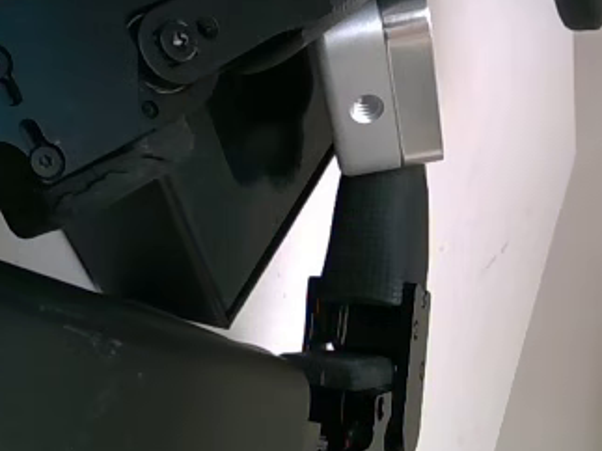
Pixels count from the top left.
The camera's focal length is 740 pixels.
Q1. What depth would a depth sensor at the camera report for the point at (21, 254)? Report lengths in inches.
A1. 6.4

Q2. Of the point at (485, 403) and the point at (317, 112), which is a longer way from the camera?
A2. point at (485, 403)

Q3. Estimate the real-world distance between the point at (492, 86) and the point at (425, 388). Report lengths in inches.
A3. 8.7

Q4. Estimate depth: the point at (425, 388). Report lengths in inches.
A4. 19.3

